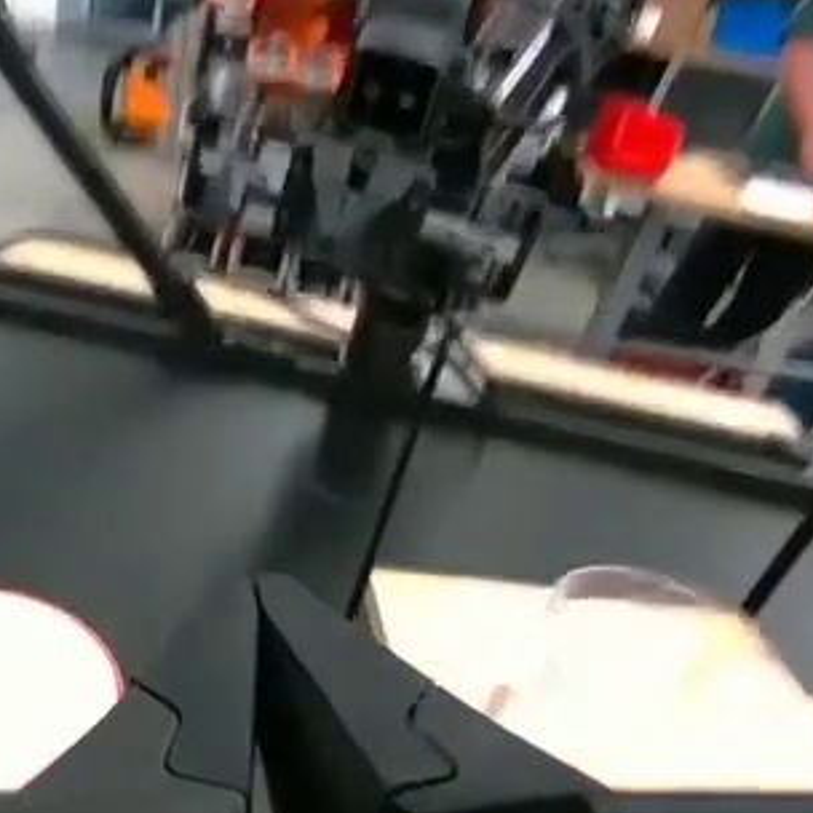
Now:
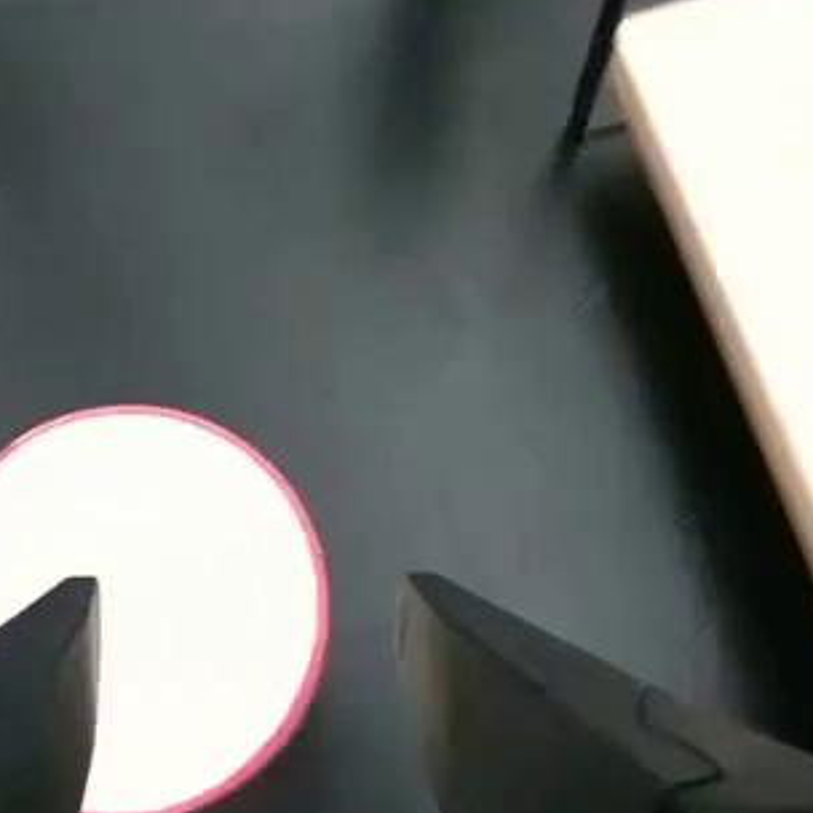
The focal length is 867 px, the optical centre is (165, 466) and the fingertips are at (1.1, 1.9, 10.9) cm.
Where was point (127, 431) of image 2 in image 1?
out of view
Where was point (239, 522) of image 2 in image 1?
[55, 665]
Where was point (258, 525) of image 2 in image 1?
[70, 667]
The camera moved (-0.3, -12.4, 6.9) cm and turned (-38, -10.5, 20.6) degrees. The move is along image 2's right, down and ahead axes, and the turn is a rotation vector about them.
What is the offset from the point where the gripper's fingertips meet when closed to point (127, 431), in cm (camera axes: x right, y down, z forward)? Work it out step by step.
In image 1: out of view, so can't triangulate
Estimated depth: about 18.6 cm
Right of the camera = (x - centre x) * depth / focal length = (127 - 165) * 18.6 / 867 = -0.8 cm
Down from the camera = (y - centre y) * depth / focal length = (431 - 466) * 18.6 / 867 = -0.8 cm
From the fingertips = (right, down, depth) - fingertips = (-0.8, -0.8, 18.6) - (1.1, 1.9, 10.9) = (-1.9, -2.7, 7.7) cm
Between the fingers? no
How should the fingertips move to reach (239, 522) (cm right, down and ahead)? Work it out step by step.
In image 1: (55, 665)
Lens distortion: small
Corrected for the turn = (55, 665) rotated by (38, 10.5, -20.6) degrees = (186, 71)
Parallax in y = 71 - 522 = -451 px
Pixels from centre = 71 - 466 = -395 px
Depth = (focal length * move down - pixels from centre * move ahead) / parallax = (867 * (-12.4) - (-395) * 6.9) / (-451) = (-10750.8 - (-2725.5)) / (-451) = -8025.3 / (-451) = 17.8 cm
Right of the camera = (x - centre x) * depth / focal length = (239 - 165) * 17.8 / 867 = 1.5 cm
Down from the camera = (y - centre y) * depth / focal length = (522 - 466) * 17.8 / 867 = 1.1 cm
From the fingertips = (right, down, depth) - fingertips = (1.5, 1.1, 17.8) - (1.1, 1.9, 10.9) = (0.4, -0.8, 6.9) cm
Between the fingers? no
